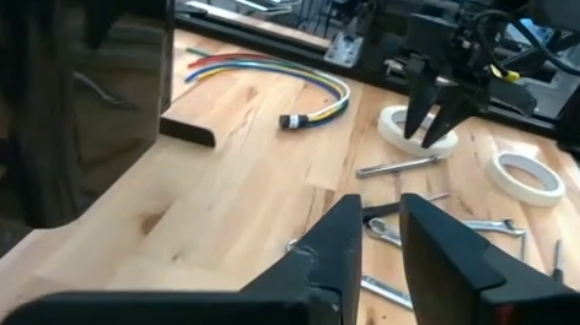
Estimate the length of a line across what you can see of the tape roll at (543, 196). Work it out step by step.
Actual size ≈ 9.3 cm
Edge pixels: (491, 162), (561, 197)
Size in the image = √((561 − 491)² + (197 − 162)²) = 78 px
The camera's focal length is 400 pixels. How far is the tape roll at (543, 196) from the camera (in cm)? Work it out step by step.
Depth = focal length × actual size / size in the image = 400 × 9.3 / 78 = 47.7 cm
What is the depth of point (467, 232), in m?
0.08
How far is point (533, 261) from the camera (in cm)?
39.8
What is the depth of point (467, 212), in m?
0.44
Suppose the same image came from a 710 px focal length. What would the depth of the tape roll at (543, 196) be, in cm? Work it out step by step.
Depth = focal length × actual size / size in the image = 710 × 9.3 / 78 = 84.7 cm
